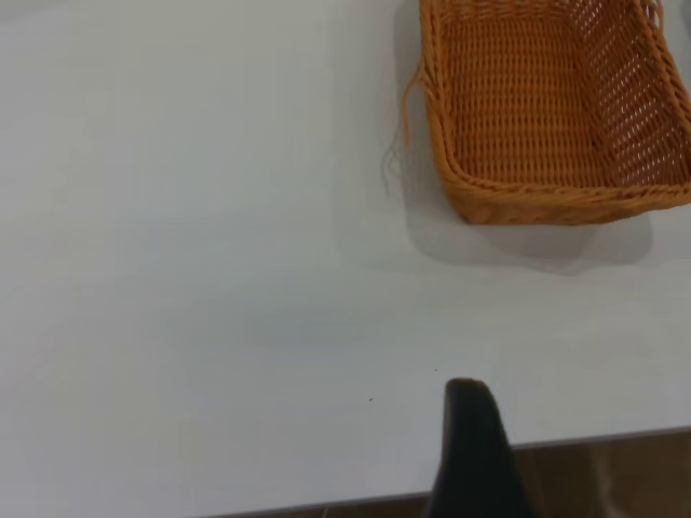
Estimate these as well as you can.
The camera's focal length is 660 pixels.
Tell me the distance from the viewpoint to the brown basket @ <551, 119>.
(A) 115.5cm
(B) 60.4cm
B
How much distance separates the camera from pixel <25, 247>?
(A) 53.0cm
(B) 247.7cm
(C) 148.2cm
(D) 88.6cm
A
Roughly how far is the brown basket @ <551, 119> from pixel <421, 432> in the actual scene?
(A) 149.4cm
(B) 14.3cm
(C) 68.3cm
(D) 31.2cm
D
